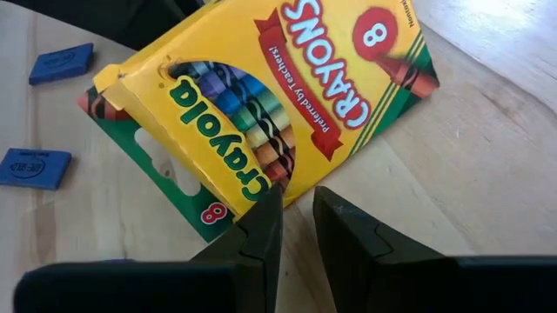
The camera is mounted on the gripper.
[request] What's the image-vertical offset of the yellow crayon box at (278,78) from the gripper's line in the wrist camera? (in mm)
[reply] Up 46 mm
